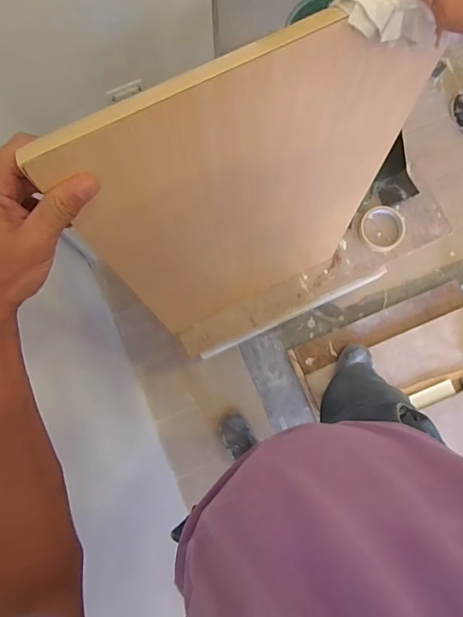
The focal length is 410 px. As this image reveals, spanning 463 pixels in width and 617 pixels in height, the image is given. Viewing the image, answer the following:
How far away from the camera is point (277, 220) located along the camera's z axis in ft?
1.876

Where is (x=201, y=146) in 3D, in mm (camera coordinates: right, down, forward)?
(-24, -128, 343)

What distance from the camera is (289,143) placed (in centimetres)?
40.1

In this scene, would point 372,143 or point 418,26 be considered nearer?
point 418,26

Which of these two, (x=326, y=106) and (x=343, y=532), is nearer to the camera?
(x=343, y=532)

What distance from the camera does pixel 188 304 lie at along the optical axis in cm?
74.7

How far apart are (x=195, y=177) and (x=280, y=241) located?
293 mm

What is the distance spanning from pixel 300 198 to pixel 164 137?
259 millimetres

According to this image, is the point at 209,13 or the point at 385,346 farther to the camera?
the point at 385,346

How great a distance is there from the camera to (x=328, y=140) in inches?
17.07

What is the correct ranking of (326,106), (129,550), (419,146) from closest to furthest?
(326,106) → (129,550) → (419,146)

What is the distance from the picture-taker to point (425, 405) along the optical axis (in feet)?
4.490

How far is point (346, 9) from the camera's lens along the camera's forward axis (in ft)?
0.971

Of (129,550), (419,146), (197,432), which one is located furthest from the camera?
(419,146)

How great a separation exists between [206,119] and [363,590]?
0.317m

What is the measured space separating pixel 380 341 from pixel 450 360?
0.770ft

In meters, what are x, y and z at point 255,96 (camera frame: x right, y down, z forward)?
(0.017, -0.156, 0.322)

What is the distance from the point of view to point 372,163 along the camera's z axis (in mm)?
542

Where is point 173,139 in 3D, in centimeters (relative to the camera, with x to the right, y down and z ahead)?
(-4.4, -12.7, 32.6)

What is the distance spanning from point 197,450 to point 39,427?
1.141 meters

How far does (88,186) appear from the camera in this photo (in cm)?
30.8

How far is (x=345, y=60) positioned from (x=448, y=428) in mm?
1322

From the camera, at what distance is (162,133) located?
31.6cm
